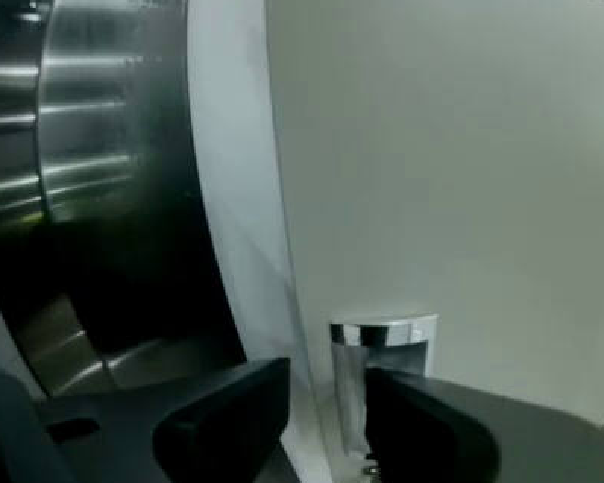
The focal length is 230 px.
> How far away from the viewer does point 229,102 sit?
13.5 centimeters.
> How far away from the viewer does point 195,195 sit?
12.2 centimeters.
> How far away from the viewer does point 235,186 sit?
14.4 centimeters.
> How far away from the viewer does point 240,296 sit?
14.4 centimeters.
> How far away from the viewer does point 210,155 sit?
12.8 centimeters.
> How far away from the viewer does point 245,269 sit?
14.8 centimeters.
